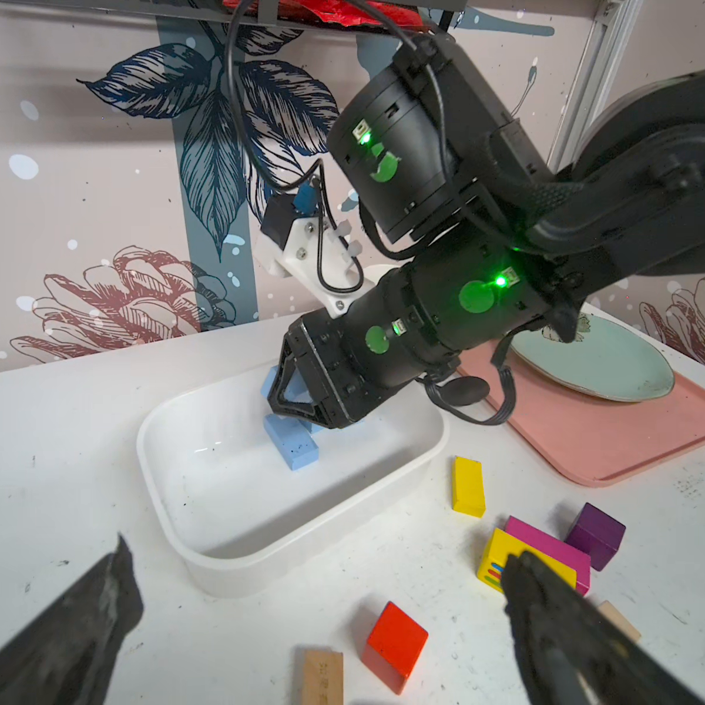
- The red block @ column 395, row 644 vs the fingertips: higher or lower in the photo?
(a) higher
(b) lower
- b
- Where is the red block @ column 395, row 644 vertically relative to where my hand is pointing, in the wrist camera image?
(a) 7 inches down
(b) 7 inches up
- a
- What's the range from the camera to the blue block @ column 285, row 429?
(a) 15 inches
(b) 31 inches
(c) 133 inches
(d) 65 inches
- a
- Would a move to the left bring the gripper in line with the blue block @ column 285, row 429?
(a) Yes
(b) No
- a
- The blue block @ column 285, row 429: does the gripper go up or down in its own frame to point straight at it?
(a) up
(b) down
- b
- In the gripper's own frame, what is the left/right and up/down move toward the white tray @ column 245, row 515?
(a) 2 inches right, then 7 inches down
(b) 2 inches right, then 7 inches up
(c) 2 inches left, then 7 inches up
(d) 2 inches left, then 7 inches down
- d
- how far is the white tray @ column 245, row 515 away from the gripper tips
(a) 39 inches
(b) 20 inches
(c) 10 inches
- c
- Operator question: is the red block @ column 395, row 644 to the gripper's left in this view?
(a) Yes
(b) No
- b
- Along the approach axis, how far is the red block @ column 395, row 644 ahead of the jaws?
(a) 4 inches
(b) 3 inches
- b
